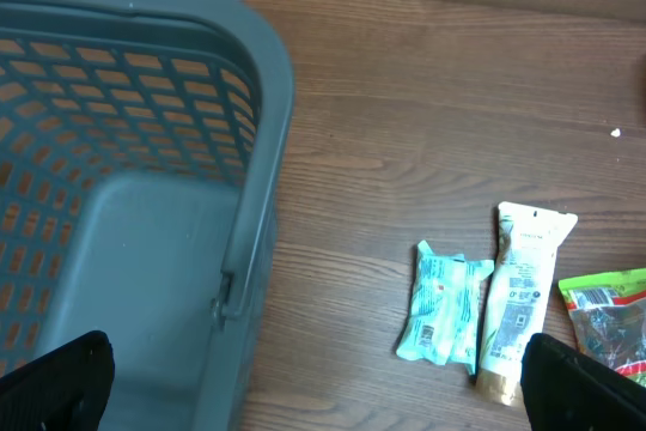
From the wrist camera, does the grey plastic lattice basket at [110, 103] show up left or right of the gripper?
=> Left
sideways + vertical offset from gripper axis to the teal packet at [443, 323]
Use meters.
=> Right: 0.135 meters, down: 0.204 meters
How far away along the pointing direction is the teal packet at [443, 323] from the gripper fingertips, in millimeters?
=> About 241 millimeters
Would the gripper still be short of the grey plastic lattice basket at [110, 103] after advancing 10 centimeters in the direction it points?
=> Yes
